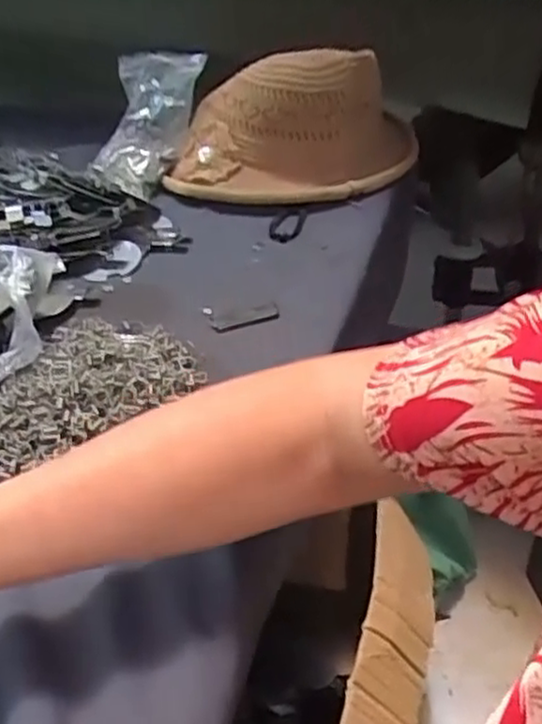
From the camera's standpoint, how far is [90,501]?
0.31 meters

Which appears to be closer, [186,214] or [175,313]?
[175,313]

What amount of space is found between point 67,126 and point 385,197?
1.388 ft

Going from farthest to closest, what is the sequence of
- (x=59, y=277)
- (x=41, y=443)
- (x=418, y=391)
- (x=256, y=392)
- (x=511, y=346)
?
(x=59, y=277) > (x=41, y=443) > (x=256, y=392) > (x=418, y=391) > (x=511, y=346)

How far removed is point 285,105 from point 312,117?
28 millimetres

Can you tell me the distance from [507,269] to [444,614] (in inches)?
21.07

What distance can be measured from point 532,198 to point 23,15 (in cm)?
76.2

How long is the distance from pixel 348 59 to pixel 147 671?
0.51 metres

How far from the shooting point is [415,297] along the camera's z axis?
1131 millimetres

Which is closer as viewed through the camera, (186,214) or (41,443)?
(41,443)

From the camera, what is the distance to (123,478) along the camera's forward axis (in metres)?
0.32

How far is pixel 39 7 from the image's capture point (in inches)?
27.64

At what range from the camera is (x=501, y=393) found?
26.5 cm

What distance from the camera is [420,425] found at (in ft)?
0.97

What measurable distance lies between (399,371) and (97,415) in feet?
0.75

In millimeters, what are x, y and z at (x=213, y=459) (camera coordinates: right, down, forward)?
(-26, 44, 324)

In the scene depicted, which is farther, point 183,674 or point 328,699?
point 328,699

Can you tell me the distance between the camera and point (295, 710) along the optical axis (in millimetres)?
794

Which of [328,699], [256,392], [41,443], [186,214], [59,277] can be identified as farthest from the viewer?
[328,699]

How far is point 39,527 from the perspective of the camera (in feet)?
1.00

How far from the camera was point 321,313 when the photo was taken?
22.87 inches

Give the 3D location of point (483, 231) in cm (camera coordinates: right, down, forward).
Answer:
(32.8, -20.0, 112.2)

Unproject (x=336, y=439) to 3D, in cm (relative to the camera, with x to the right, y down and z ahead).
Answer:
(3.0, 3.6, 33.2)
